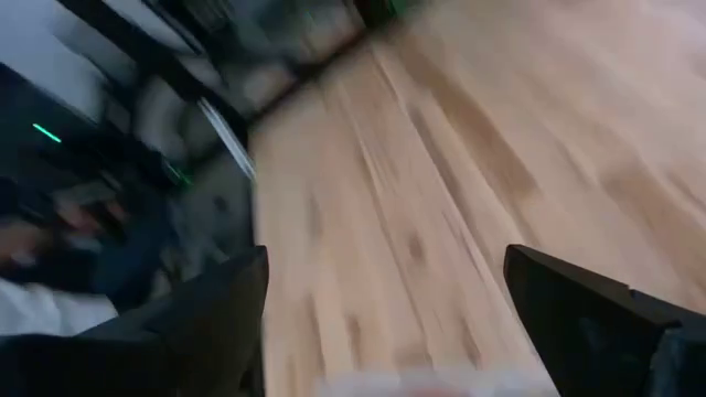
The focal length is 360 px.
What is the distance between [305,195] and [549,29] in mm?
420

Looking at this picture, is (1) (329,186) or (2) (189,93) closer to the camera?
(1) (329,186)

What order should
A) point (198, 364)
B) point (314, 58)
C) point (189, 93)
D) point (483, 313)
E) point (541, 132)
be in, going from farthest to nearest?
1. point (314, 58)
2. point (189, 93)
3. point (541, 132)
4. point (483, 313)
5. point (198, 364)

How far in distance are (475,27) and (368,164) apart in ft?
0.88

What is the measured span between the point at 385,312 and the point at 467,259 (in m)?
0.11

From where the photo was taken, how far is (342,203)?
0.53m

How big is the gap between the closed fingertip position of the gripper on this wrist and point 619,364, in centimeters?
5.9

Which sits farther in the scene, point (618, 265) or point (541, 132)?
point (541, 132)

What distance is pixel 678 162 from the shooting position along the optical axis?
0.32m

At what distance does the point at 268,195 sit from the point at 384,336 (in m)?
0.35

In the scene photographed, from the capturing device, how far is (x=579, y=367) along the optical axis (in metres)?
0.08

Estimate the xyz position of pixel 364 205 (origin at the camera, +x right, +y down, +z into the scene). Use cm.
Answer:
(0.6, 0.9, 50.3)

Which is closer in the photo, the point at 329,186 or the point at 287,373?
the point at 287,373

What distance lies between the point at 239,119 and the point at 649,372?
0.79 metres

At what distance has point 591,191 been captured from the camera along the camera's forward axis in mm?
347

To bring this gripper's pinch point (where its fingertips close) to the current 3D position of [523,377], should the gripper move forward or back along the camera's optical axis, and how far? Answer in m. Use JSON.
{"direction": "forward", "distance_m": 0.199}

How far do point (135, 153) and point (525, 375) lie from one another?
83.5cm

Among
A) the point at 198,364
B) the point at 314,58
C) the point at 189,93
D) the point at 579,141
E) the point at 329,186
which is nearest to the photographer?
the point at 198,364

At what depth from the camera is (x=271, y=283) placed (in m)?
0.54

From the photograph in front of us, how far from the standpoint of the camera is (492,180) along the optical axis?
41.2cm

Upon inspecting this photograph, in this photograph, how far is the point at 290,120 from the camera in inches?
28.34

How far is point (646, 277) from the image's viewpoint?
11.54 inches

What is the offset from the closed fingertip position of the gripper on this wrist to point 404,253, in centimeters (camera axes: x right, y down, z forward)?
(4.3, 4.7, 32.3)

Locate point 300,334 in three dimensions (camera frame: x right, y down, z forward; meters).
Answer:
(-0.077, 0.175, 0.461)

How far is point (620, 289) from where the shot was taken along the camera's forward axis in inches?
3.00

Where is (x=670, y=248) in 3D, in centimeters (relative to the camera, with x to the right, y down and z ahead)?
(25.7, 4.1, 29.4)

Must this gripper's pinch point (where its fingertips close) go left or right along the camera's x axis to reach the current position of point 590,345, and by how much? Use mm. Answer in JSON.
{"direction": "right", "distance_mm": 37}
